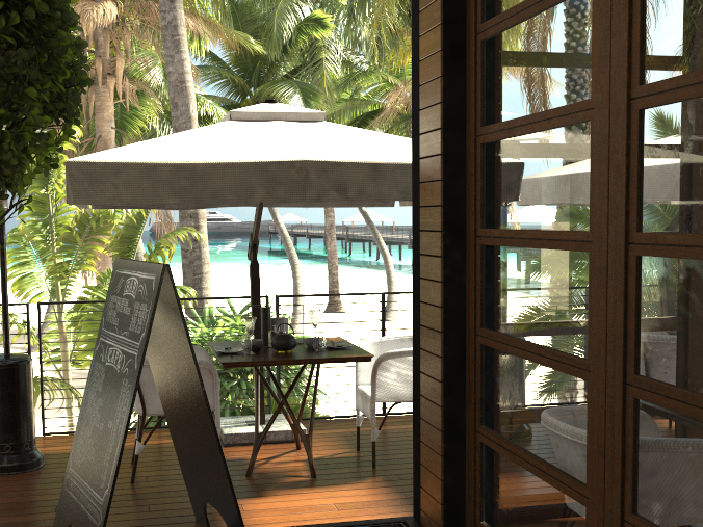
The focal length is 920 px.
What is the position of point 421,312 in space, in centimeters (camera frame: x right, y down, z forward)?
(35, 24, 457)

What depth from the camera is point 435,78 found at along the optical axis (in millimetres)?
4329

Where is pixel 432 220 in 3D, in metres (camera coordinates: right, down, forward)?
(0.38, -0.20, 4.39)

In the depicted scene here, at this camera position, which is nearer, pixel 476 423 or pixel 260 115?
pixel 476 423

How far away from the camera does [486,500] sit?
4.17 meters

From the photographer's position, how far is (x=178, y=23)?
1271cm

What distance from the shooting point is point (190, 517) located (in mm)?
4845

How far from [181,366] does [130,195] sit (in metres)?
0.94

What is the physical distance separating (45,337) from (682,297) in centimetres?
1194

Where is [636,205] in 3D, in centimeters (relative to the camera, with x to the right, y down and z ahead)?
(89, -18, 290)

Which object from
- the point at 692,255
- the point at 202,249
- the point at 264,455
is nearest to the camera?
the point at 692,255

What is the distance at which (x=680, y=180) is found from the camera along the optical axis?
8.82 ft

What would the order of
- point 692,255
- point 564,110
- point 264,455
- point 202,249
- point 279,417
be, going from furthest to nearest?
1. point 202,249
2. point 279,417
3. point 264,455
4. point 564,110
5. point 692,255

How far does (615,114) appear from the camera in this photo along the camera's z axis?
2.99m

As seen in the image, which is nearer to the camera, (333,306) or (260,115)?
(260,115)

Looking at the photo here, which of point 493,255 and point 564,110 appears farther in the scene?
point 493,255

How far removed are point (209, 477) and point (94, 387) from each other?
70 cm

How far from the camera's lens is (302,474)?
18.5 ft

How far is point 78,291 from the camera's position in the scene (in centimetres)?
5170

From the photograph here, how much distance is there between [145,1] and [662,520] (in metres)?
18.3

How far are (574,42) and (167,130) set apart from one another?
82.3 ft

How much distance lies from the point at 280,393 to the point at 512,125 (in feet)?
8.92

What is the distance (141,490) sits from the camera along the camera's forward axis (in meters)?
5.34
